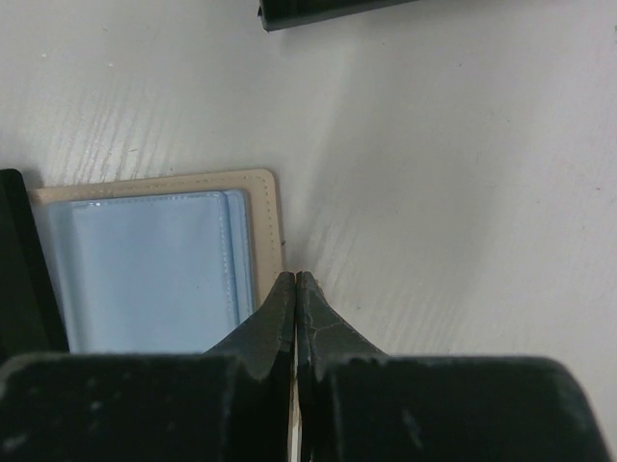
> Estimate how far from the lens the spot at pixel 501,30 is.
About 16.6 centimeters from the camera.
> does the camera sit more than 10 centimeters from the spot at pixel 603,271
yes
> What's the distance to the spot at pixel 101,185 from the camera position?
About 14.9 centimeters.
